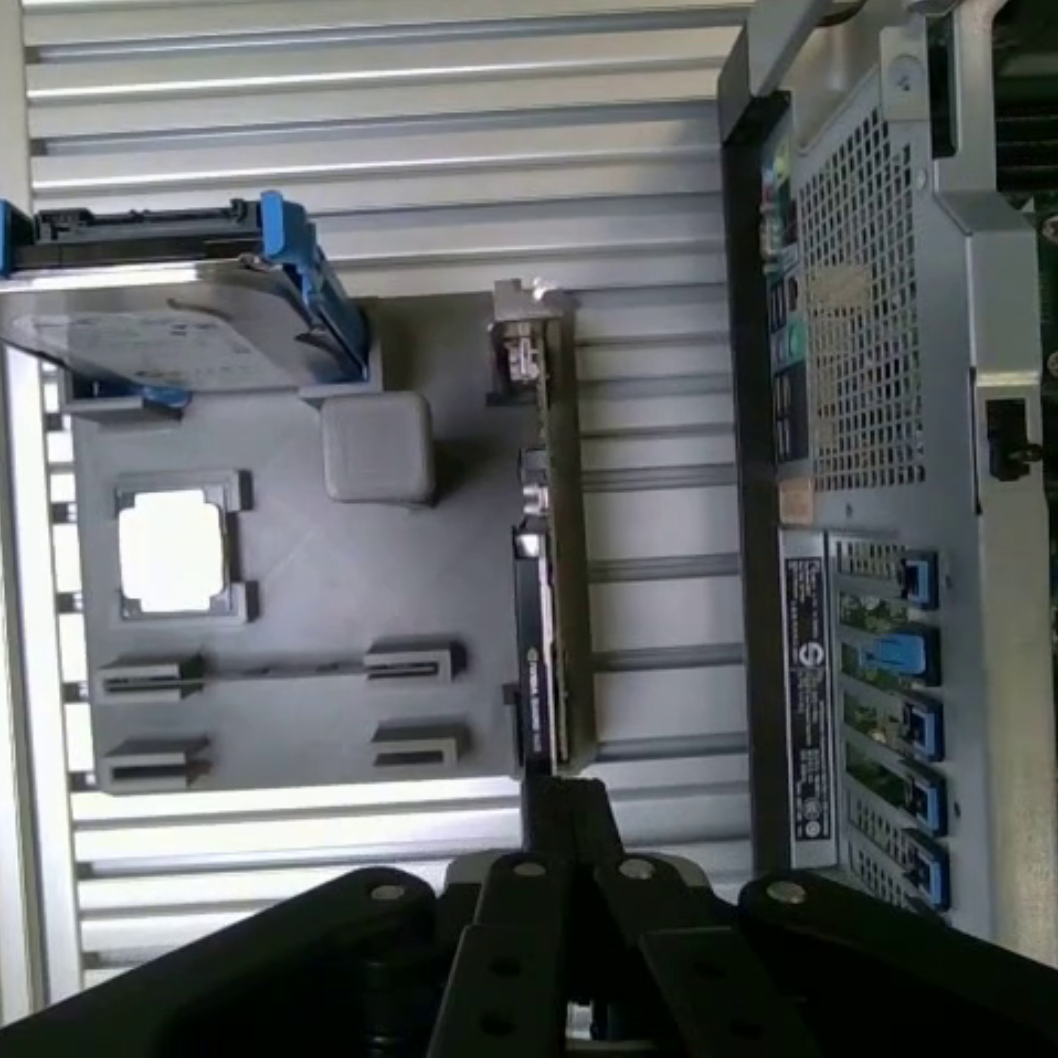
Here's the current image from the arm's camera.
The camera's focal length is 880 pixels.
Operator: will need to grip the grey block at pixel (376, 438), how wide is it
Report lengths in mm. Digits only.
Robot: 29
